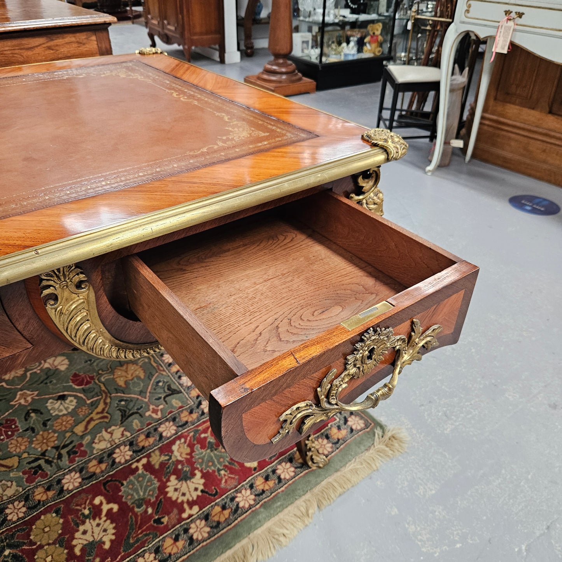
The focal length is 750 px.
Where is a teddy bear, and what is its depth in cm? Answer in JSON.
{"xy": [373, 39], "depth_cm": 343.0}
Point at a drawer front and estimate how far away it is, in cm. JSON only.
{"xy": [314, 361], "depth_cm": 83.2}
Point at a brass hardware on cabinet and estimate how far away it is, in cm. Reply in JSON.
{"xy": [359, 370], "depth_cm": 89.2}
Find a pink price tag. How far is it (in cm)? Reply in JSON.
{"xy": [503, 36], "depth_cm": 187.6}
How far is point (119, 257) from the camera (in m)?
0.975
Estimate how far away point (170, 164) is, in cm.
106.6
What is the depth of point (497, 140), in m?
2.344
